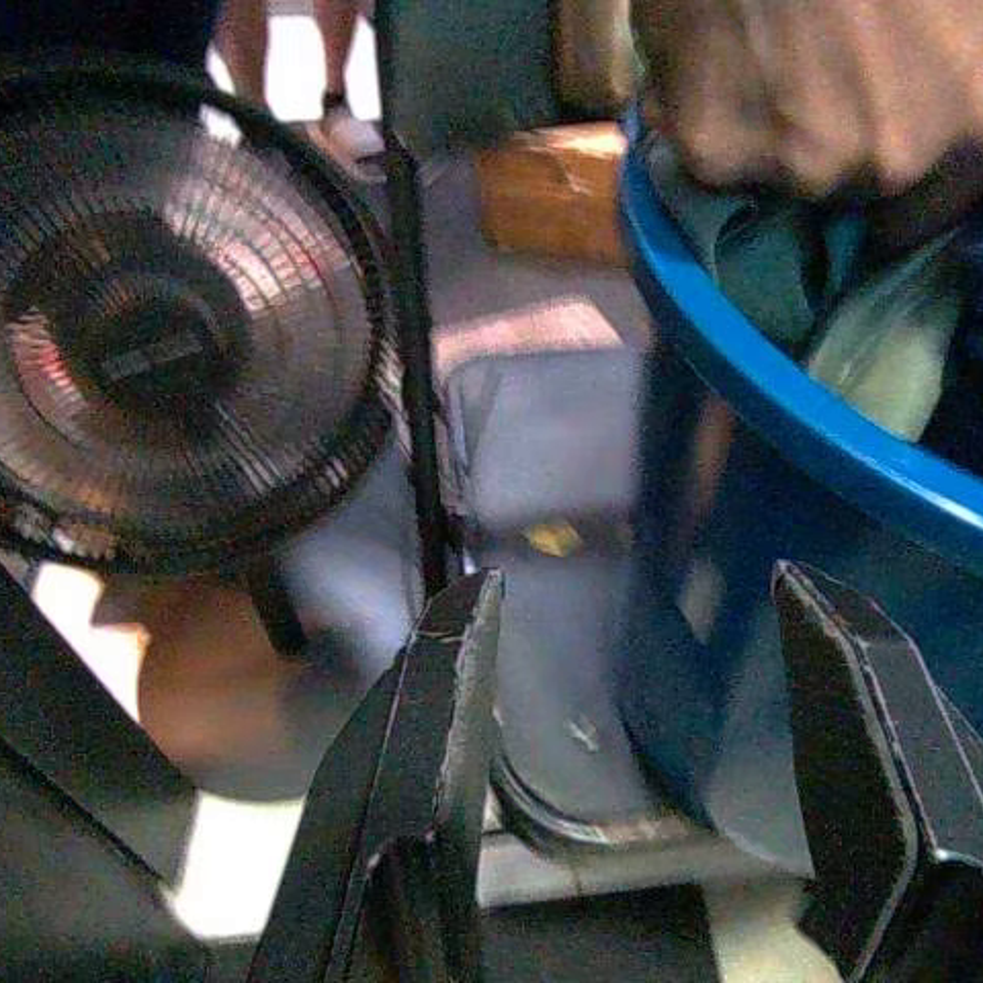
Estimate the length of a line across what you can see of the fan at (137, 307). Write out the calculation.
True size ≈ 33.6 cm
Endpoints: (137, 62), (137, 570)
Size in pixels = 570 - 62 = 508 px
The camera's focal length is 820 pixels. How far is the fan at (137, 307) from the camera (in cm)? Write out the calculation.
Depth = focal length × true size / size in pixels = 820 × 33.6 / 508 = 54.2 cm
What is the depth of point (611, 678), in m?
0.486
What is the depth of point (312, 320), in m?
0.587
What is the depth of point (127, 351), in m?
0.549
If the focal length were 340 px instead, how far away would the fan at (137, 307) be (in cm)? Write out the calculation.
Depth = focal length × true size / size in pixels = 340 × 33.6 / 508 = 22.5 cm
